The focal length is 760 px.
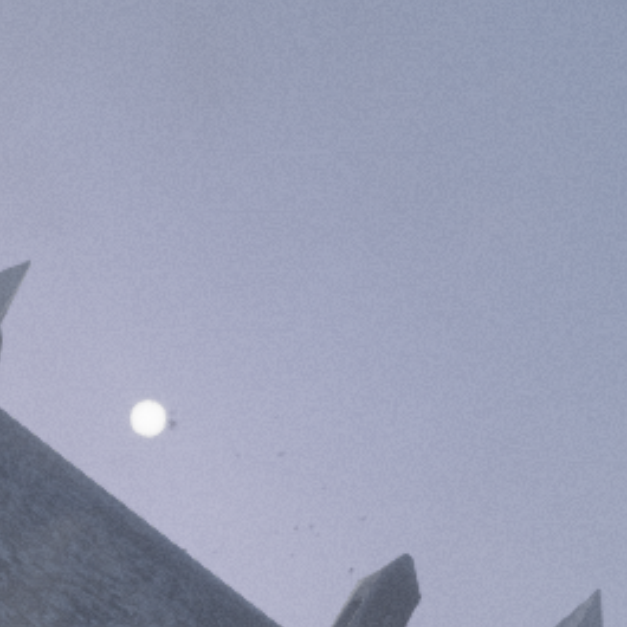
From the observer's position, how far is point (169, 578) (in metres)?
17.3

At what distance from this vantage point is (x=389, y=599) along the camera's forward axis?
20.2 m

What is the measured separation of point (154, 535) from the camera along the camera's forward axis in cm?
1885

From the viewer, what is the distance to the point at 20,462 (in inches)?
682

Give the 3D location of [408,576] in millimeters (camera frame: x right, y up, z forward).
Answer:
(2623, -7413, 21015)

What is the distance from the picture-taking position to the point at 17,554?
542 inches

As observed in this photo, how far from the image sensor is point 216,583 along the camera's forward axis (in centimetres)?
1892

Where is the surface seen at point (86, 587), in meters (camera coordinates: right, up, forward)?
(-4.68, -5.67, 14.45)

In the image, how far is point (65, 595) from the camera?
13.7 m

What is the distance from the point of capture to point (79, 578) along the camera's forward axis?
47.8 feet

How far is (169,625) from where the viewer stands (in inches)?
607

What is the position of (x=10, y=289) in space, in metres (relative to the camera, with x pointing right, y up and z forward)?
(-13.97, 1.08, 33.95)
